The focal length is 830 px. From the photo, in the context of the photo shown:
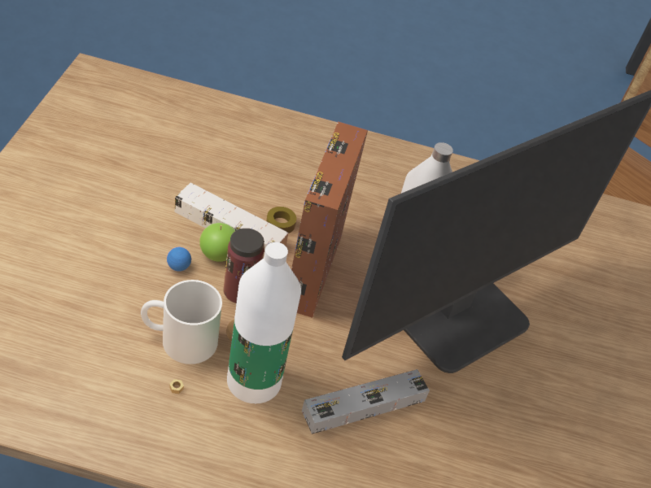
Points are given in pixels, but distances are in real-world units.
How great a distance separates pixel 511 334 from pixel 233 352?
0.520 metres

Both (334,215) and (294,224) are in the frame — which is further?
(294,224)

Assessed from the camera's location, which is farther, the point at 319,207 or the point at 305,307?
the point at 305,307

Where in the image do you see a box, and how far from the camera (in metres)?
(326, 213), 1.266 metres

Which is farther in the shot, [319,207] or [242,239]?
[242,239]

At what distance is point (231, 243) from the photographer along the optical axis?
1.352 metres

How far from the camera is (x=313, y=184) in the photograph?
4.215 feet

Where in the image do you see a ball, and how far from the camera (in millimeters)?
(179, 259), 1441 millimeters

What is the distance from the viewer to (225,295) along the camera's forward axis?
1450mm

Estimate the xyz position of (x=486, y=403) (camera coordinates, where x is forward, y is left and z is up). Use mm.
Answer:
(1383, -267, -264)

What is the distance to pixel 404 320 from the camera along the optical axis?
52.76 inches

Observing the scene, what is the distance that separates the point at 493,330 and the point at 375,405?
0.977 feet

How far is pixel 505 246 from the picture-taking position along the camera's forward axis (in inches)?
54.62

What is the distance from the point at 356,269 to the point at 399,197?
493 mm

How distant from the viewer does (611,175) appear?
1.462 metres

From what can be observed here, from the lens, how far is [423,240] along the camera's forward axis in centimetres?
118.1

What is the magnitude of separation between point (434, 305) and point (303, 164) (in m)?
0.489

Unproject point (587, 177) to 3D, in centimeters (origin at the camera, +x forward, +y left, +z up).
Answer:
(140.0, -44.1, 11.1)

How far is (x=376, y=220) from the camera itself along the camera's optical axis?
1638 millimetres

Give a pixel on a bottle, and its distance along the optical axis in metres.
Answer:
(263, 327), 1.169 metres
